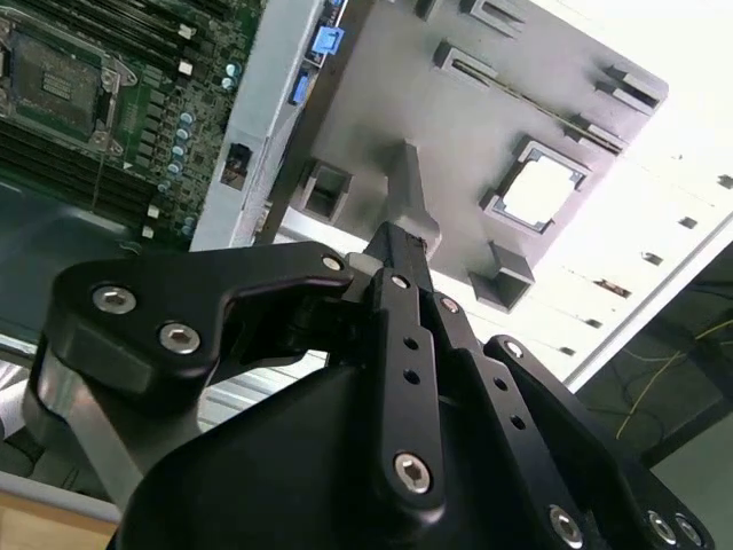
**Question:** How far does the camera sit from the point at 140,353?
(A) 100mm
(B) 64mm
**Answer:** B

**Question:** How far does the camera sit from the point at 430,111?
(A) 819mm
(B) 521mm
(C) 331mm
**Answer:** C

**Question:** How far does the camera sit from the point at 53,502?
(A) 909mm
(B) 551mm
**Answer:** A

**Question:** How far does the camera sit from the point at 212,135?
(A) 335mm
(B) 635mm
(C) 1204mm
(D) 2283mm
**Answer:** A

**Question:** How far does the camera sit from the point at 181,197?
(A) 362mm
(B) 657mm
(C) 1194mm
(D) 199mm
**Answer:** A

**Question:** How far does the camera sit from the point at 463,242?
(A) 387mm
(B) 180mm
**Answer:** A

